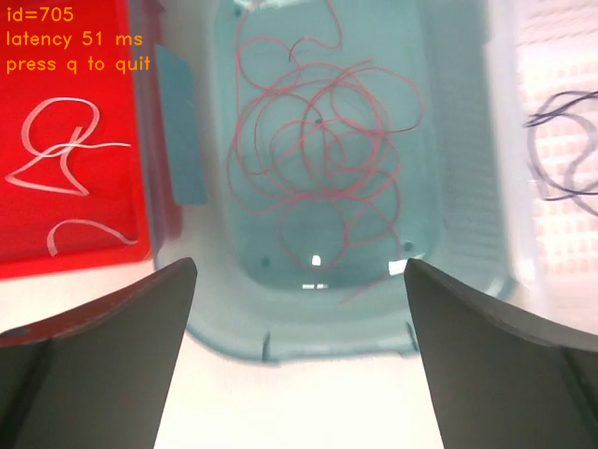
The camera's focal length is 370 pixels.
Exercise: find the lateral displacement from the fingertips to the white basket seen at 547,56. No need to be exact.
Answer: 0.21m right
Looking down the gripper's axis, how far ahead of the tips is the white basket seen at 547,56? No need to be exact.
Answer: ~0.22m
